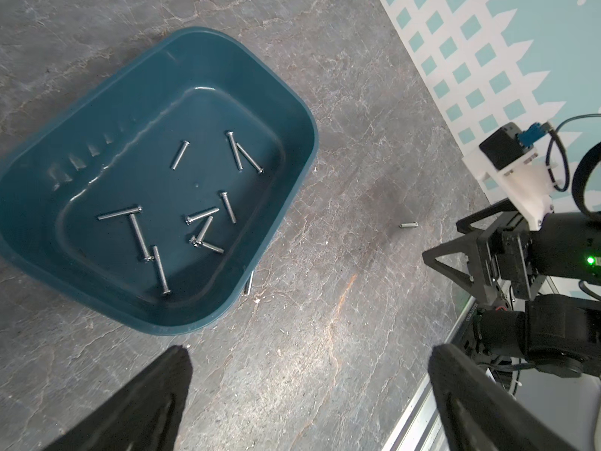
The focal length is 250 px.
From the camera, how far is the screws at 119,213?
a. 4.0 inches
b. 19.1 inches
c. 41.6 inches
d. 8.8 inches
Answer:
d
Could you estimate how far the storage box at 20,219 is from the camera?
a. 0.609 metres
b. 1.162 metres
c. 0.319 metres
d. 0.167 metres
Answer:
d
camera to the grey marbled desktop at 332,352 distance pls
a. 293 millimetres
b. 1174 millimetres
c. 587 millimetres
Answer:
a
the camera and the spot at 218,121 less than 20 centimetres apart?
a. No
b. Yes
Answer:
a
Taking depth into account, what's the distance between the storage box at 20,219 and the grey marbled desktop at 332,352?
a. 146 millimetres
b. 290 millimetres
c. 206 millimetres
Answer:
b
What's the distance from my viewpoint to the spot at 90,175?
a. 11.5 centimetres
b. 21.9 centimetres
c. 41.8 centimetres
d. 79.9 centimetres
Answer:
b
